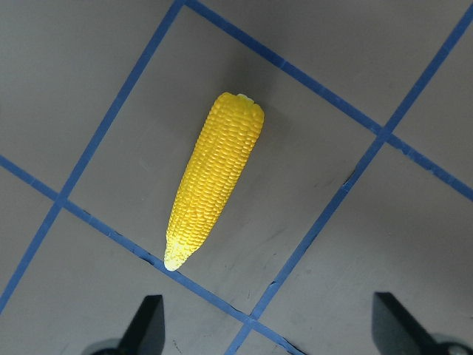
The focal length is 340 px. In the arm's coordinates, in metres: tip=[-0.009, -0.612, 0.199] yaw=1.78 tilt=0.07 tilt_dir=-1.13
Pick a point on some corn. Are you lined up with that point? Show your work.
Corn: pixel (229, 136)
Spot straight below the gripper: (263, 212)
Error right in the image ≈ -0.029 m
Error up in the image ≈ 0.078 m
Image right, in the arm's axes = (cos(yaw), sin(yaw)) = (cos(1.78), sin(1.78)) = (-0.208, 0.978)
Image up, in the arm's axes = (-sin(yaw), cos(yaw)) = (-0.978, -0.208)
Move = error right * image right + error up * image up = -0.029 * (-0.208, 0.978) + 0.078 * (-0.978, -0.208) = (-0.070, -0.045) m
Goal = tip + move = (-0.009, -0.612) + (-0.070, -0.045) = (-0.079, -0.657) m
Length of the move = sqrt((-0.070)^2 + (-0.045)^2) = 0.083 m
Lined up (within 0.02 m)? 0.083 >= 0.02, so no
